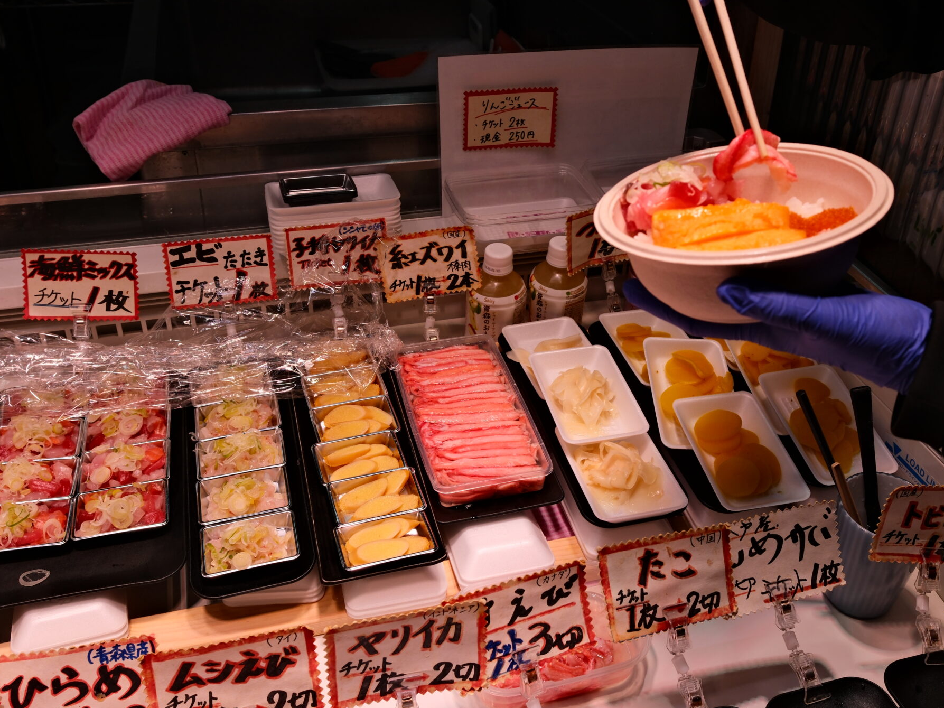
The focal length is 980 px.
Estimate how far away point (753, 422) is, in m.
0.825
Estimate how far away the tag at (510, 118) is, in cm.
106.0
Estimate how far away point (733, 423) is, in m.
0.825
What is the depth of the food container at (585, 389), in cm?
87.8
